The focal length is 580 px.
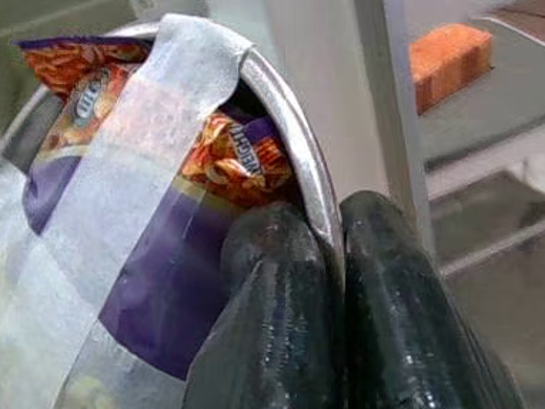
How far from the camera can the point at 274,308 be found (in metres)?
0.065

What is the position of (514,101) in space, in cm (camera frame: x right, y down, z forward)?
(36.1, -15.3, 84.3)

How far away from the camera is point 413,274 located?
69 millimetres

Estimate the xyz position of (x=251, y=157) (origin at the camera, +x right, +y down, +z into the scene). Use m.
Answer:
(-0.004, -0.009, 0.105)

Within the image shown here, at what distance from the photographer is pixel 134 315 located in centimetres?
10.9

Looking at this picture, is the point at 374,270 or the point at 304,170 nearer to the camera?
the point at 374,270

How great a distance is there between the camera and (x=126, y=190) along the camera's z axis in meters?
0.116

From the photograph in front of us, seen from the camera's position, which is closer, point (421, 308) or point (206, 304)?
point (421, 308)

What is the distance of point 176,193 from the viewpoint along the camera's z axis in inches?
4.28

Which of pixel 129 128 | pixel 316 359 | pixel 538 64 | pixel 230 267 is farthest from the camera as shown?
pixel 538 64

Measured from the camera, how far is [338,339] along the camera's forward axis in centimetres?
6.8

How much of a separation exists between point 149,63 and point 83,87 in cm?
2.7

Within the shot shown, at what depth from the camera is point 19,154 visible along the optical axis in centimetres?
17.7

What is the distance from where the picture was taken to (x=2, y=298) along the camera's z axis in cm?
14.5

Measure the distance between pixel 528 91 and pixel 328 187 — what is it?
86.3cm

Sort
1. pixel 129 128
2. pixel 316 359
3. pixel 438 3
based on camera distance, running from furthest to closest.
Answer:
pixel 438 3
pixel 129 128
pixel 316 359

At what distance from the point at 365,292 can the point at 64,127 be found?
0.333 feet

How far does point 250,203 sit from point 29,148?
0.100 m

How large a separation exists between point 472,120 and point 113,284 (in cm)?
79.5

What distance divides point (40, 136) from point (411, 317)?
0.467 ft

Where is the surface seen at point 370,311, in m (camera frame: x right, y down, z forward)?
(0.011, 0.013, 0.067)

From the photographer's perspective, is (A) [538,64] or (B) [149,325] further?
(A) [538,64]

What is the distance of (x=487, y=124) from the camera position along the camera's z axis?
81.0 centimetres
